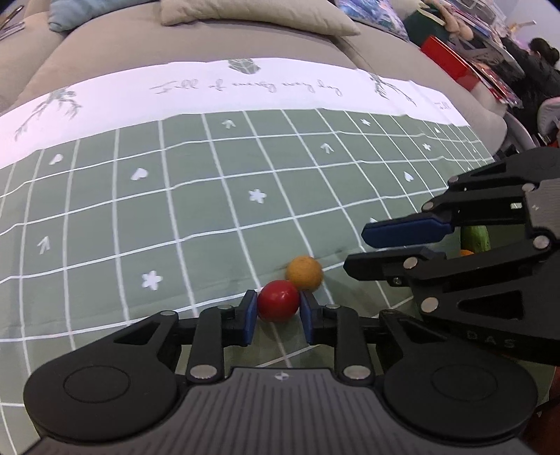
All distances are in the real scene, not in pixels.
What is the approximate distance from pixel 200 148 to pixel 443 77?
2.867ft

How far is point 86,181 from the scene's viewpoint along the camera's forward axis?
181mm

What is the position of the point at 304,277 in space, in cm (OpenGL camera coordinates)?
(1.5, -2.9, -17.1)

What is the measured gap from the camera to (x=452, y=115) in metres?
0.465

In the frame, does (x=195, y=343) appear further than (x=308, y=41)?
No

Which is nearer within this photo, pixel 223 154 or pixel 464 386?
pixel 464 386

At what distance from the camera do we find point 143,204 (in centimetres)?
18.5

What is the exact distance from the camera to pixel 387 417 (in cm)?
4.3

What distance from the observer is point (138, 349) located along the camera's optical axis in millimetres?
64

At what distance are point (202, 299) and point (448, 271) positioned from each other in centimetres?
14.4

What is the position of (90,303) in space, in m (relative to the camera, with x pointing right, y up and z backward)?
(-0.130, -0.048, -0.139)

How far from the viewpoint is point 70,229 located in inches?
6.21

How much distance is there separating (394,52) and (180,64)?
638 millimetres

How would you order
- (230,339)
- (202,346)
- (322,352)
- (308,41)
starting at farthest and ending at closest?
(308,41) > (322,352) > (230,339) > (202,346)

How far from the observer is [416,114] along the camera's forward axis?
39.6cm

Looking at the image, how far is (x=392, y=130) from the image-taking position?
332 millimetres

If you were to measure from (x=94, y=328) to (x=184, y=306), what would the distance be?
6.8 cm

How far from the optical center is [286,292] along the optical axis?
146 mm

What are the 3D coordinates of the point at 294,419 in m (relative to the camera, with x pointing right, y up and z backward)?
(0.003, -0.039, -0.045)

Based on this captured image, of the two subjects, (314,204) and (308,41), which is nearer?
(314,204)

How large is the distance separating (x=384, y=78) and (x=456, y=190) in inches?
17.70

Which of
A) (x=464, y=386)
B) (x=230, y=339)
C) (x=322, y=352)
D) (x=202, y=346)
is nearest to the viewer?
(x=464, y=386)

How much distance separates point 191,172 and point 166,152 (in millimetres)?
37
